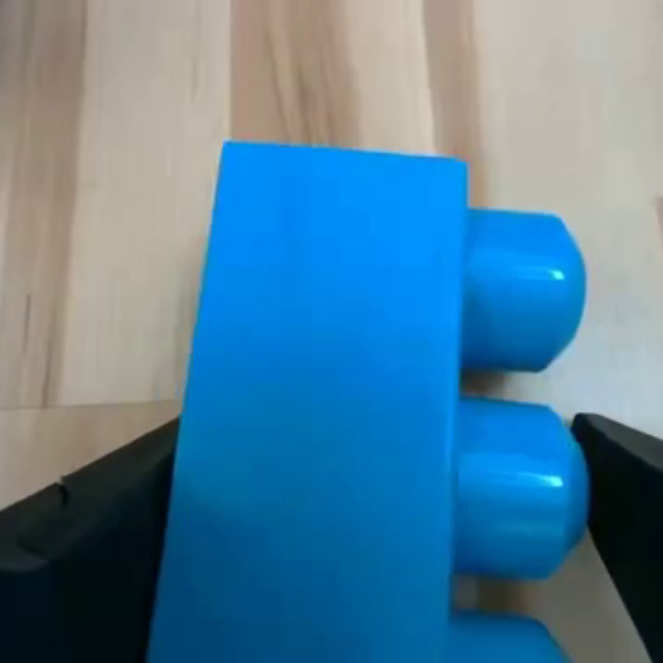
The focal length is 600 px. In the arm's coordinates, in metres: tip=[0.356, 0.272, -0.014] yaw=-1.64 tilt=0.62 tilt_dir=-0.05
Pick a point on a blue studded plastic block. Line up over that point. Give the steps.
Blue studded plastic block: pixel (361, 406)
Spot straight below the gripper: (398, 435)
Error right in the image ≈ -0.007 m
Error up in the image ≈ 0.002 m
Image right, in the arm's axes = (cos(yaw), sin(yaw)) = (cos(-1.64), sin(-1.64)) = (-0.069, -0.998)
Image up, in the arm's axes = (-sin(yaw), cos(yaw)) = (0.998, -0.069)
Move = error right × image right + error up × image up = -0.007 × (-0.069, -0.998) + 0.002 × (0.998, -0.069) = (0.002, 0.007) m
Target = tip + move = (0.356, 0.272) + (0.002, 0.007) = (0.358, 0.279) m
Length of the move = √(0.002² + 0.007²) = 0.007 m
Lined up to begin with (within 0.02 m)? 0.007 < 0.02, so yes
